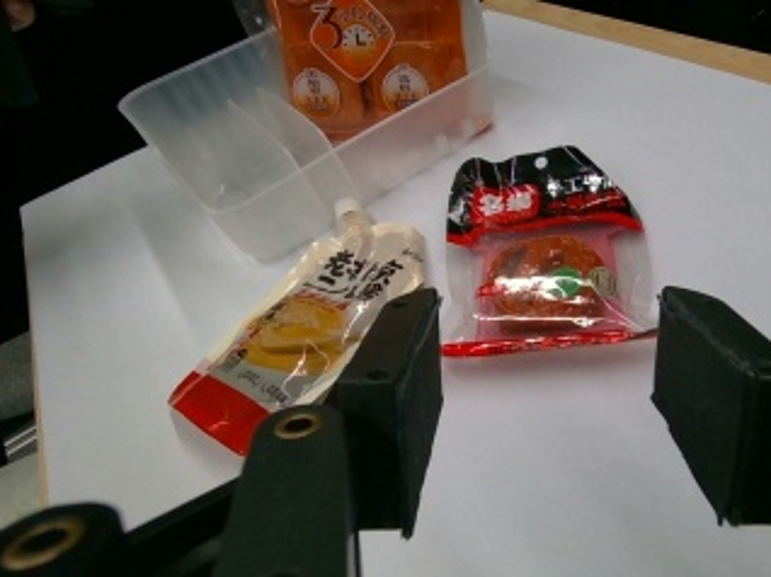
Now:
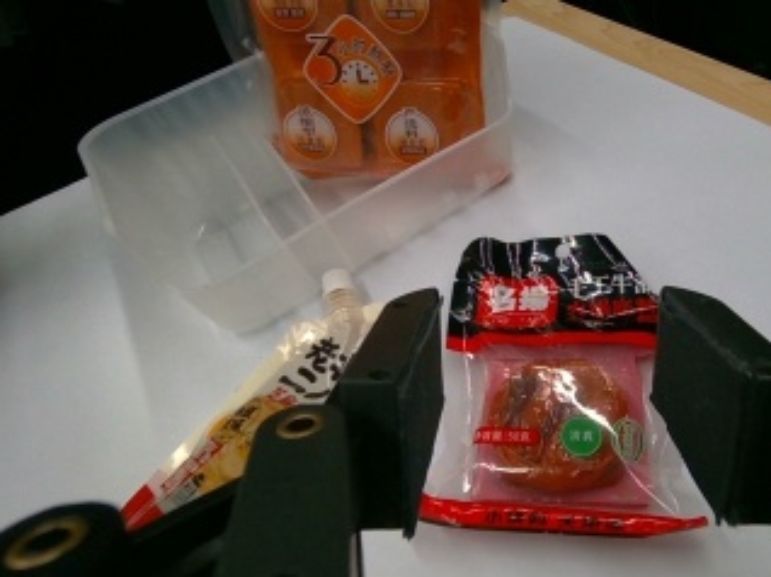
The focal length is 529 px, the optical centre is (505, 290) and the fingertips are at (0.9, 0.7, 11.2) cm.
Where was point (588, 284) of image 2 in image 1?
[564, 188]
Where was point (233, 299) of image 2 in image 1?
[258, 228]
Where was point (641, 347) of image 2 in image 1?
[612, 224]
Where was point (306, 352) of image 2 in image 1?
[325, 263]
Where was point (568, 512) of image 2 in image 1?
[558, 338]
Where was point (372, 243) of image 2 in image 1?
[375, 184]
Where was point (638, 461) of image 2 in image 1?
[613, 297]
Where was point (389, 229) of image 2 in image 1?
[389, 169]
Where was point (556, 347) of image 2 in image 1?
[539, 230]
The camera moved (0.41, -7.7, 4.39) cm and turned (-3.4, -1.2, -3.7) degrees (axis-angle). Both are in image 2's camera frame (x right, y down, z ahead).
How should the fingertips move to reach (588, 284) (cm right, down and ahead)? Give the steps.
Same point in image 1: (564, 188)
Lens distortion: small
Without the rotation = (564, 188) rotated by (3.4, 1.2, 3.7) degrees = (584, 159)
Parallax in y = 159 − 284 = -125 px
Pixels from centre = 159 − 290 = -131 px
Depth = (focal length × move down − pixels from centre × move ahead) ÷ parallax = (529 × (-7.7) − (-131) × 4.39) ÷ (-125) = (-4073.3 − (-575.09)) ÷ (-125) = -3498.21 ÷ (-125) = 28.0 cm
Right of the camera = (x − centre x) × depth ÷ focal length = (588 − 505) × 28.0 ÷ 529 = 4.4 cm
Down from the camera = (y − centre y) × depth ÷ focal length = (284 − 290) × 28.0 ÷ 529 = -0.3 cm
Offset = (right, down, depth) − fingertips = (4.4, -0.3, 28.0) − (0.9, 0.7, 11.2) = (3.5, -1.0, 16.8) cm
Between the fingers? no
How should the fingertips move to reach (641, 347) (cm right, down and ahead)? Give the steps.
Same point in image 1: (612, 224)
Lens distortion: small
Without the rotation = (612, 224) rotated by (3.4, 1.2, 3.7) degrees = (630, 199)
Parallax in y = 199 − 347 = -148 px
Pixels from centre = 199 − 290 = -91 px
Depth = (focal length × move down − pixels from centre × move ahead) ÷ parallax = (529 × (-7.7) − (-91) × 4.39) ÷ (-148) = (-4073.3 − (-399.49)) ÷ (-148) = -3673.81 ÷ (-148) = 24.8 cm
Right of the camera = (x − centre x) × depth ÷ focal length = (641 − 505) × 24.8 ÷ 529 = 6.4 cm
Down from the camera = (y − centre y) × depth ÷ focal length = (347 − 290) × 24.8 ÷ 529 = 2.7 cm
Offset = (right, down, depth) − fingertips = (6.4, 2.7, 24.8) − (0.9, 0.7, 11.2) = (5.5, 2.0, 13.6) cm
Between the fingers? no
